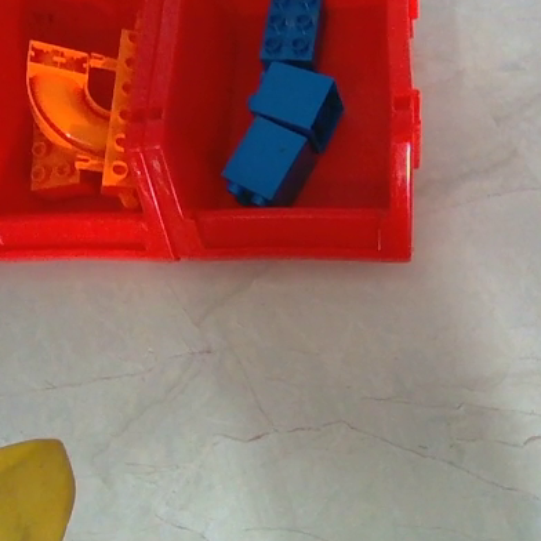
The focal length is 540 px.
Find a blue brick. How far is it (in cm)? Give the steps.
Location: (301, 101)
Edge pixels: (263, 79), (337, 122)
Size in pixels = sqrt((337 - 263)**2 + (122 - 79)**2) = 86 px
True size ~ 4.7 cm
Distance = focal length * true size / size in pixels = 540 * 4.7 / 86 = 29.5 cm
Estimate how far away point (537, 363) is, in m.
0.27
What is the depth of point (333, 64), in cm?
32.7
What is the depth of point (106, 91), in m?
0.32
